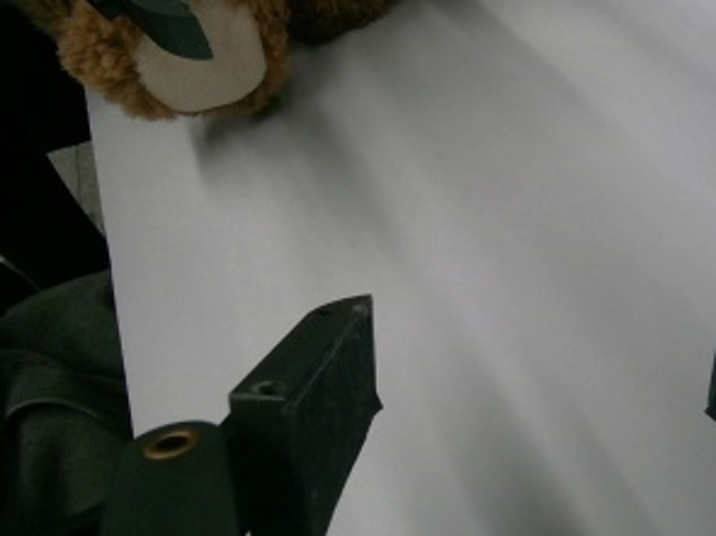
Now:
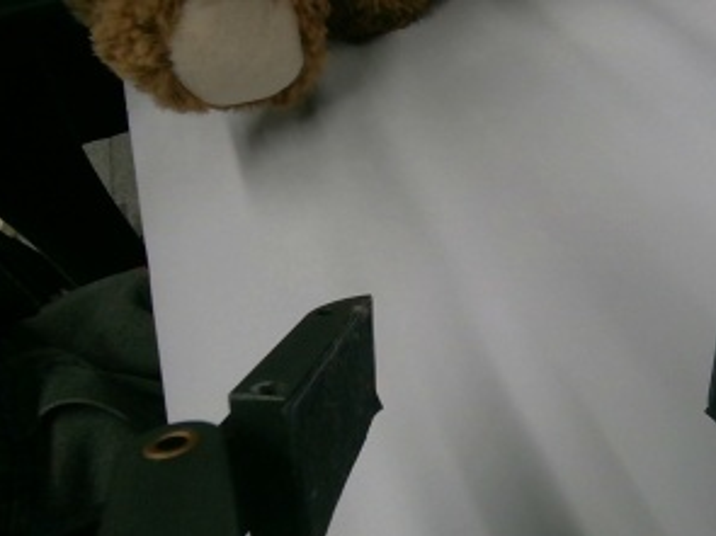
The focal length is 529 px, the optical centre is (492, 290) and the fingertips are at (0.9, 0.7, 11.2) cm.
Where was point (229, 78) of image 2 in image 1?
[195, 86]
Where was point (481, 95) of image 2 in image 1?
[435, 92]
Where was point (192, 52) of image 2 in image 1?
[157, 63]
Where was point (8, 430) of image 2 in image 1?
out of view
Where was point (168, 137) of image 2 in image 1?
[128, 139]
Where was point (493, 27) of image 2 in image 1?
[446, 27]
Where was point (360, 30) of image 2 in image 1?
[321, 31]
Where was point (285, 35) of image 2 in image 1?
[247, 42]
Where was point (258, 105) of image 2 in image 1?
[225, 109]
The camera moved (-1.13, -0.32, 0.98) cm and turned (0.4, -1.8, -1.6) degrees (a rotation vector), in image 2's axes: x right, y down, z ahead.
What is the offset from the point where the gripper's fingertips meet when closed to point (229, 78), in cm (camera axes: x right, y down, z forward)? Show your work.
Match in image 1: (195, 86)
Lens distortion: small
Without the rotation = (195, 86) rotated by (-0.4, 1.8, 1.6) degrees = (223, 86)
Parallax in y = 86 - 78 = 8 px, too small to triangulate
Depth by eye ≈ 19.8 cm
Right of the camera = (x - centre x) × depth / focal length = (229 - 492) × 19.8 / 529 = -9.8 cm
Down from the camera = (y - centre y) × depth / focal length = (78 - 290) × 19.8 / 529 = -7.9 cm
From the fingertips = (right, down, depth) - fingertips = (-9.8, -7.9, 19.8) - (0.9, 0.7, 11.2) = (-10.7, -8.6, 8.6) cm
Between the fingers? no
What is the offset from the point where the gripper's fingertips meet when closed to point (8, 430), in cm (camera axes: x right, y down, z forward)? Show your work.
Match in image 1: out of view, so can't triangulate
Depth by eye ≈ 23.2 cm
Right of the camera ≈ -21.4 cm
Down from the camera ≈ 6.2 cm
From the fingertips = (right, down, depth) - fingertips = (-21.4, 6.2, 23.2) - (0.9, 0.7, 11.2) = (-22.3, 5.5, 12.0) cm
Between the fingers? no
